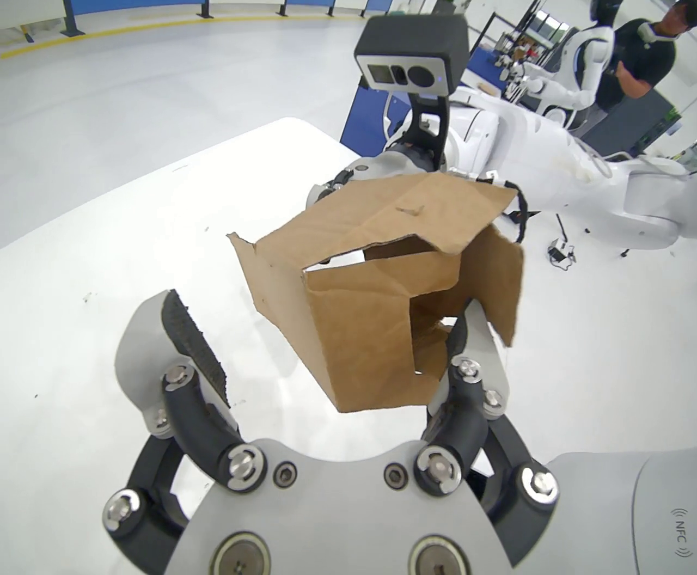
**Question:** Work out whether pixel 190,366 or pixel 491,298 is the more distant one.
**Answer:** Pixel 491,298.

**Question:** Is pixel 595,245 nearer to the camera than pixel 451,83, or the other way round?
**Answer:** Pixel 451,83.

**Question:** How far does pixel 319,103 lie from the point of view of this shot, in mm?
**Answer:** Roughly 2241 millimeters.

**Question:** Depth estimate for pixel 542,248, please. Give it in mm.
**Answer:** Roughly 2254 millimeters.

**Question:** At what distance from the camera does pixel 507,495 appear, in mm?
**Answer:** Roughly 65 millimeters.

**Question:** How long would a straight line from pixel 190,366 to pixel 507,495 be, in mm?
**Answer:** Roughly 96 millimeters.

